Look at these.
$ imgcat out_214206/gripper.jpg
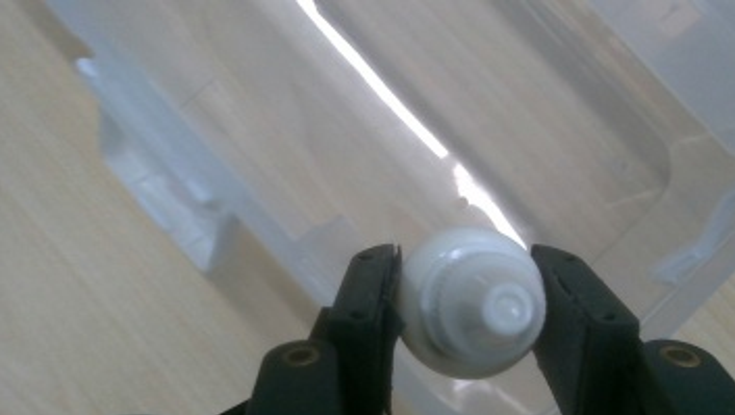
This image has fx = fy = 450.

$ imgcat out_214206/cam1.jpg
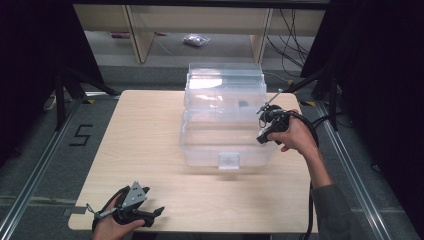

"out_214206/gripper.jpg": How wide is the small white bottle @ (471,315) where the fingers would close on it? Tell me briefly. About 2.8 cm, judging by the image.
